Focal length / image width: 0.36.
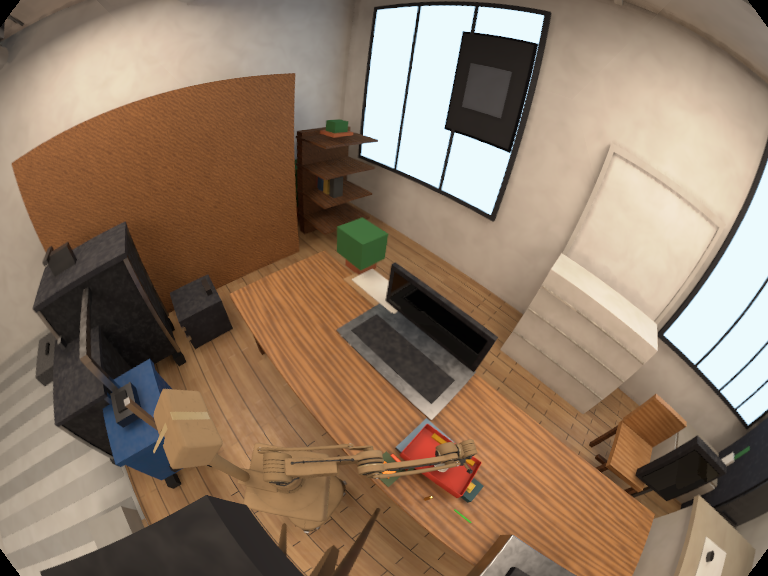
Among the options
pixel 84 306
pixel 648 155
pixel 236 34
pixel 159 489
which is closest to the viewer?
pixel 84 306

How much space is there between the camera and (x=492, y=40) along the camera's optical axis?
2002 mm

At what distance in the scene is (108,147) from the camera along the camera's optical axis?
4.397 ft

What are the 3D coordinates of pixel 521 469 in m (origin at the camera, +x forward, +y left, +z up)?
(1.306, -0.836, -1.103)

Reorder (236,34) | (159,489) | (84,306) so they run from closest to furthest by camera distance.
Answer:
1. (84,306)
2. (159,489)
3. (236,34)

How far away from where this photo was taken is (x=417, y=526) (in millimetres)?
1584

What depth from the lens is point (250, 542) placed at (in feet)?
0.445

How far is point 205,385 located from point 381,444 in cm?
188.5

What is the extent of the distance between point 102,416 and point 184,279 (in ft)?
6.267

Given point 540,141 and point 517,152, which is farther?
point 517,152

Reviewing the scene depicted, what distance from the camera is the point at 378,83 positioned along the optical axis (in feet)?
11.018

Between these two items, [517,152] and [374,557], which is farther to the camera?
[517,152]

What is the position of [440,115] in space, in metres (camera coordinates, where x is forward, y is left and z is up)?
(2.992, -0.707, 2.157)

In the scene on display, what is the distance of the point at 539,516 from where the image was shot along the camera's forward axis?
3.498 feet

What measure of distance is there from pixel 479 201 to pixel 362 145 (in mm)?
2228

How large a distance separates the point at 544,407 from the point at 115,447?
371.4cm

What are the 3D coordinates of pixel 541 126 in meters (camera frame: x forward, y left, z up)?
(2.252, -1.640, 1.682)

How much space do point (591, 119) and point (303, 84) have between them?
3.881 meters

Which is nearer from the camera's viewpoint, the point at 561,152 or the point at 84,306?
the point at 84,306

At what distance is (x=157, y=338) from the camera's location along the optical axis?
1.966m

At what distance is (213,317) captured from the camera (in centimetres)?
246.2

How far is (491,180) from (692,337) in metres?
3.038

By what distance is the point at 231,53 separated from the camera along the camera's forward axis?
2.336m
